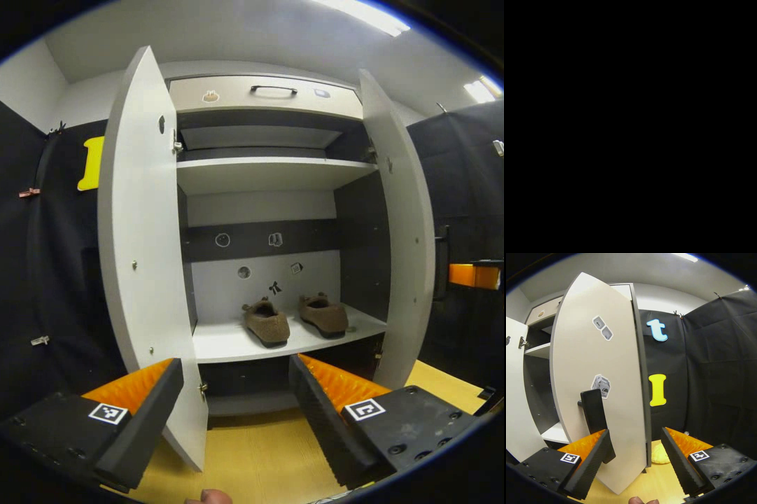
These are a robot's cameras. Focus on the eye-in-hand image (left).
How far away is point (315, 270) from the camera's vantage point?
29.02 inches

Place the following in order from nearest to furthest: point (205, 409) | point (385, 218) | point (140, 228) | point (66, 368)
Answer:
point (140, 228) → point (205, 409) → point (385, 218) → point (66, 368)

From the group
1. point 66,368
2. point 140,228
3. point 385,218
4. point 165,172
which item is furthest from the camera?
point 66,368

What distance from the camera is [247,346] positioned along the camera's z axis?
1.488 ft

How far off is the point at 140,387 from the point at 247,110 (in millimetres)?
576

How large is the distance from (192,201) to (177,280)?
0.400 metres

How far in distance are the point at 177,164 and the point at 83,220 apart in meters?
0.641

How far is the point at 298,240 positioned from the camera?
72.7 centimetres

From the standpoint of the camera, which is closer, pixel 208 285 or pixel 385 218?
pixel 385 218

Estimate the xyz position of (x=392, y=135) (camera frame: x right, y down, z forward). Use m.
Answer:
(0.331, -0.303, 0.371)

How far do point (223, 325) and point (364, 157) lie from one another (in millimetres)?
666

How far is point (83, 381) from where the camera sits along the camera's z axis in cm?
63.2

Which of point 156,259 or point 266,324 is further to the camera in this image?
point 266,324

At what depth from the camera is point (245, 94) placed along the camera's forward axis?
1.341 feet

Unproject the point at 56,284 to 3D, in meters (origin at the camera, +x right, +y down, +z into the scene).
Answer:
(-0.825, 0.156, 0.669)

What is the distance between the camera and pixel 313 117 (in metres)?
0.472

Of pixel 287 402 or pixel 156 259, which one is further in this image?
pixel 287 402

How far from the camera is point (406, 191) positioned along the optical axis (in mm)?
384

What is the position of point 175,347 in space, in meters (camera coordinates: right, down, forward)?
(-0.107, 0.157, 0.279)

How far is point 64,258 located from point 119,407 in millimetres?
971

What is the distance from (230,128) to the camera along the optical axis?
0.529m

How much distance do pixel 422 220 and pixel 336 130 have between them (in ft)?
1.322

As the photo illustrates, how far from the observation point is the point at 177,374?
0.127 metres
